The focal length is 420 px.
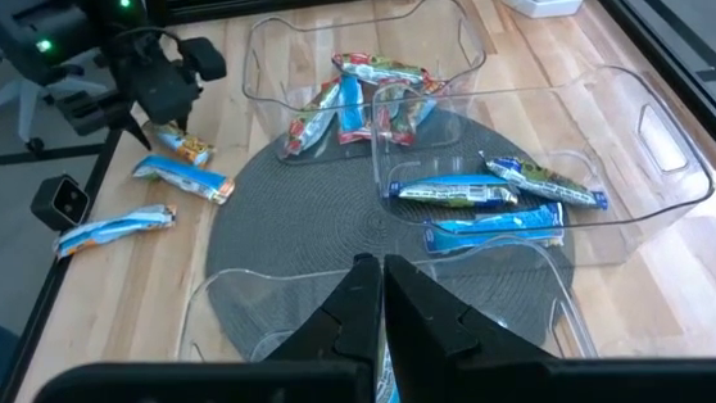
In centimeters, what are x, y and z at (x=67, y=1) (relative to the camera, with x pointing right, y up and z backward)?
(-26.0, 17.9, -36.5)

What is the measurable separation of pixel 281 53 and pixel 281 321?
0.443 m

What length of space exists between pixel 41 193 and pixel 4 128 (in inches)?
80.31

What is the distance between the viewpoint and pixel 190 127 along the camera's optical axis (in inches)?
22.29

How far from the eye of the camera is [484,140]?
501 millimetres

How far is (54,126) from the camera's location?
191.6 centimetres

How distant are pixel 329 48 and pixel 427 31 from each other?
157 mm

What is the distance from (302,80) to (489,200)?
13.12 inches

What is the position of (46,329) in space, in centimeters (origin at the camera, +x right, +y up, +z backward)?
(-30.8, -12.6, -40.2)

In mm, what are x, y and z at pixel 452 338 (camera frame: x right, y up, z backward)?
(15, -21, -65)

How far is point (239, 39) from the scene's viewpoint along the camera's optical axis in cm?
69.2

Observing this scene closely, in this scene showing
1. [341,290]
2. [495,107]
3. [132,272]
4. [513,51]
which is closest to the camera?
[341,290]

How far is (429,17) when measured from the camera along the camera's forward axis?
68.1 cm

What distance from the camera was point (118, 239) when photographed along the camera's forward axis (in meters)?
0.461

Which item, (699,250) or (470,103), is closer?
(699,250)

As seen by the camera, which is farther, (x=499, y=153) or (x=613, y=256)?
(x=499, y=153)

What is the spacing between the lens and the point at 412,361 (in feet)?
0.258

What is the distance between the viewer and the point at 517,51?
1.985 ft

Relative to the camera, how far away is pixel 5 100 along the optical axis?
1952 mm

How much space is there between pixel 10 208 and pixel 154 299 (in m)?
1.699

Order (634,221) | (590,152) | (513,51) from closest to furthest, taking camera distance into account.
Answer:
(634,221)
(590,152)
(513,51)

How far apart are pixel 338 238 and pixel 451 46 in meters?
0.366
